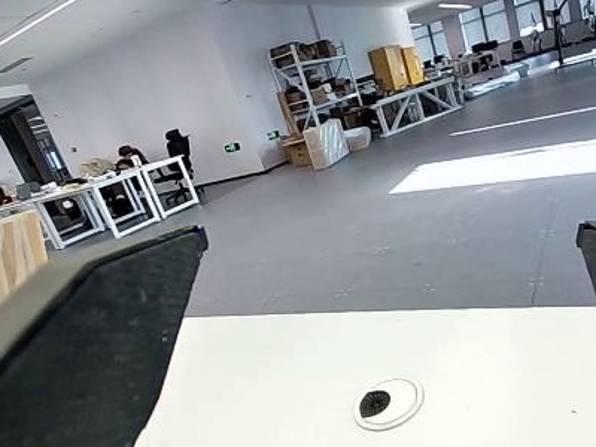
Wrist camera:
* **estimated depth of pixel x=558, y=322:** 367 millimetres
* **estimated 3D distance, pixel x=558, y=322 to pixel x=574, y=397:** 91 millimetres
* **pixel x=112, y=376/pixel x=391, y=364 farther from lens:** pixel x=391, y=364
